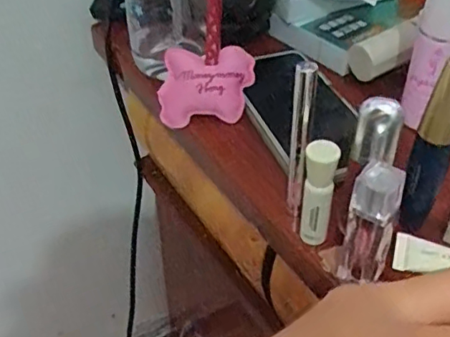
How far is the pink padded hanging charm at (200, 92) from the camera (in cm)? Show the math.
Opposite edges: (161, 85), (252, 84)
True span ~ 7.4 cm
Span in the image = sqrt((252 - 161)**2 + (85 - 84)**2) = 91 px
Focal length ~ 550 px
Depth = focal length * true span / span in the image = 550 * 7.4 / 91 = 44.7 cm
